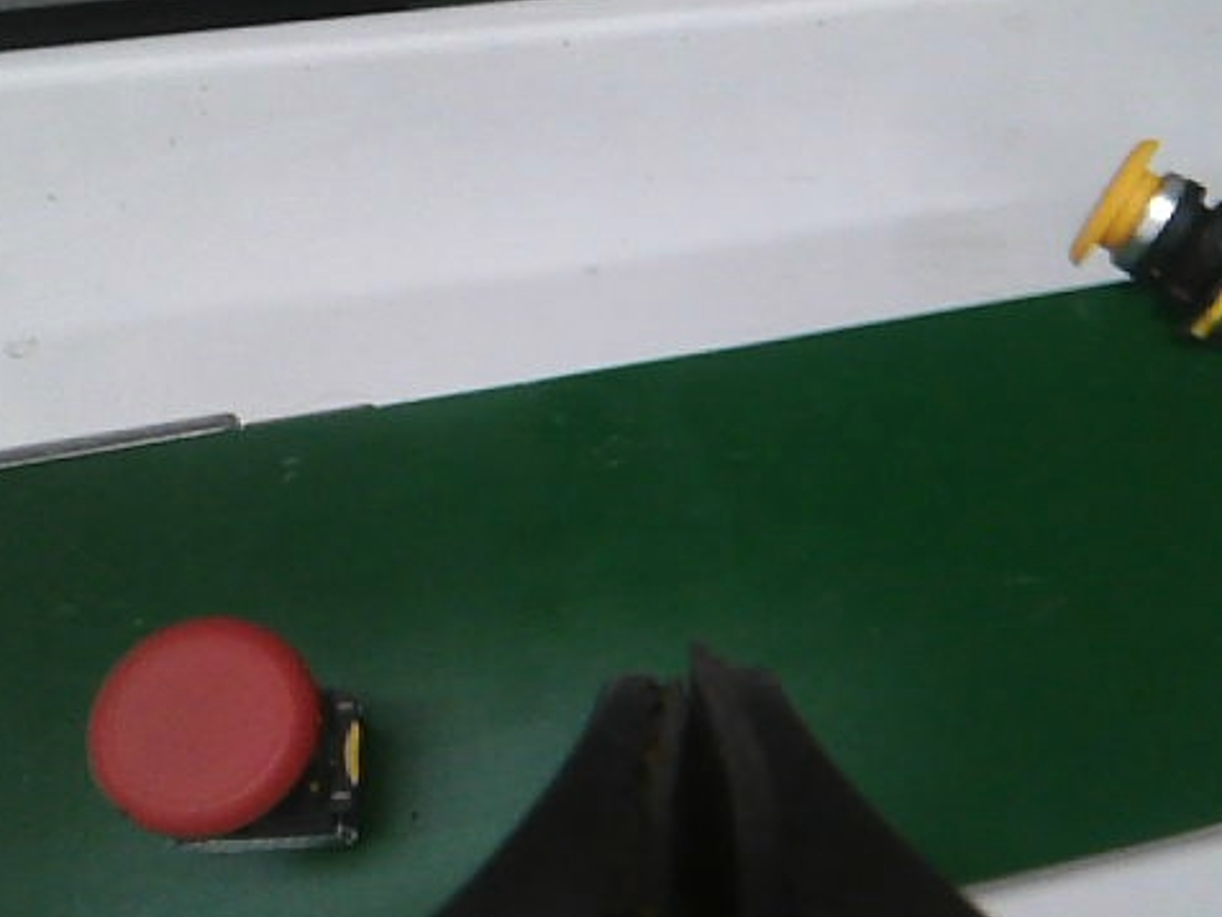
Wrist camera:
Prompt: How much jaw opening does the red button require? Say it as you would aloud.
Response: forty millimetres

Prompt: What depth would a depth sensor at the camera report for the red button? Say it as you would aloud.
Response: two hundred twenty-nine millimetres

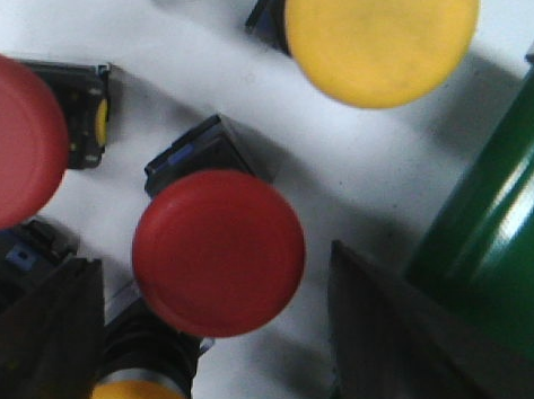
Prompt: What depth would a depth sensor at the camera report for the yellow button at 382,3? Say it as you would aloud.
Response: one hundred nine millimetres

